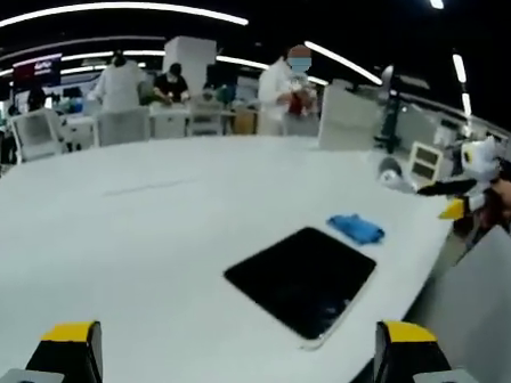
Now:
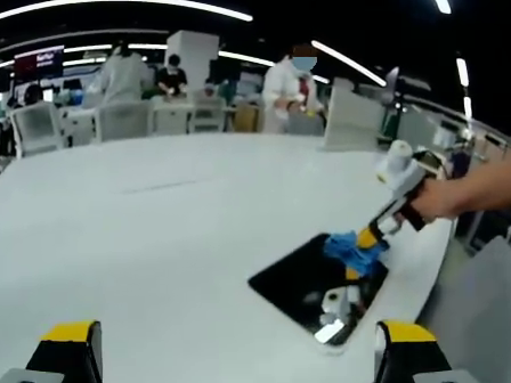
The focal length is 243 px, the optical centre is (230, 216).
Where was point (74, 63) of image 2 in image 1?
[73, 71]
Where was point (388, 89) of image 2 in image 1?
[384, 88]
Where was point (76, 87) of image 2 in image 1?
[76, 95]
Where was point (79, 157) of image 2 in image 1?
[77, 161]
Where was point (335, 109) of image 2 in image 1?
[328, 108]
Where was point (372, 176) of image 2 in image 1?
[365, 173]
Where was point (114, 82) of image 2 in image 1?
[111, 89]
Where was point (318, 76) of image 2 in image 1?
[316, 78]
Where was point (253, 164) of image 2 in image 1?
[244, 164]
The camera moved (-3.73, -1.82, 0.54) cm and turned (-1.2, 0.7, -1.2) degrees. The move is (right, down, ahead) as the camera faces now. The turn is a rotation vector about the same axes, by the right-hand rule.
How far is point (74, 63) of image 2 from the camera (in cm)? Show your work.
In image 1: (73, 71)
Lens distortion: too large to triangulate
Depth by eye ≈ 378.8 cm
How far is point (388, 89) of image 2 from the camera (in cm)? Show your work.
In image 1: (384, 88)
Lens distortion: too large to triangulate
Depth by eye ≈ 162.2 cm
